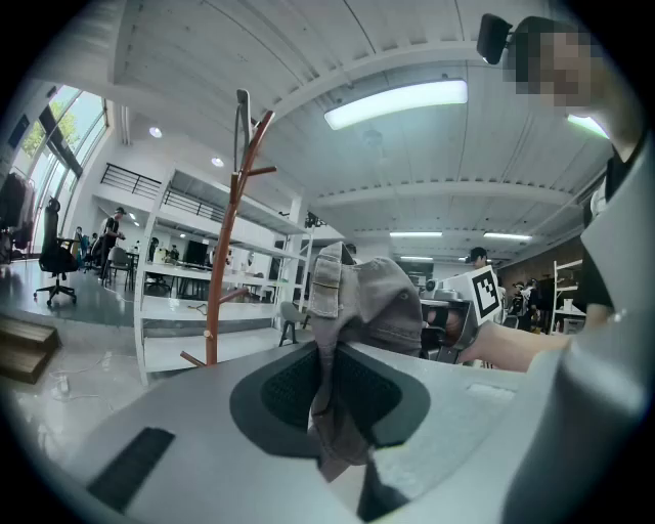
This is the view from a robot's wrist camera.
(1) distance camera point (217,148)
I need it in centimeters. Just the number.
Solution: 154.9
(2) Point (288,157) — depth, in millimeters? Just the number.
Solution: 2100
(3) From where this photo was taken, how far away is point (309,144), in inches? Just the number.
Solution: 72.1
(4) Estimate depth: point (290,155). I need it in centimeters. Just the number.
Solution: 205.6
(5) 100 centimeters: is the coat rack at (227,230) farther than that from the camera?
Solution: No
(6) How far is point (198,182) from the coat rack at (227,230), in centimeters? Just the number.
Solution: 134.5
